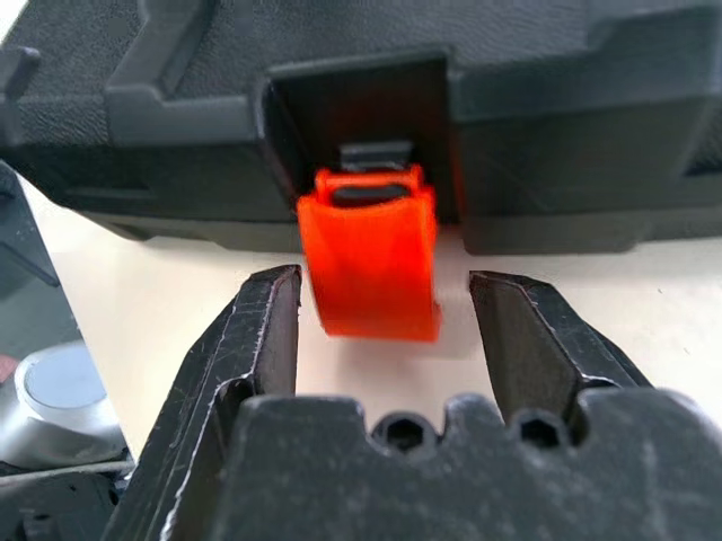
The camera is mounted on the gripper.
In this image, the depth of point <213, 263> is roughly 15.7 centimeters.
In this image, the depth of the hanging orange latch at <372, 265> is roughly 9.5 centimeters.
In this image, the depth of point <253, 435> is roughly 5.6 centimeters.
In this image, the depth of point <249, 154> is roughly 9.2 centimeters.
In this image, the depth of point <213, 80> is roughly 9.3 centimeters.
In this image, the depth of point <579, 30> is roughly 7.1 centimeters.
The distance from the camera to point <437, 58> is 7.7 centimeters.
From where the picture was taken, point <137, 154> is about 10.2 centimeters away.
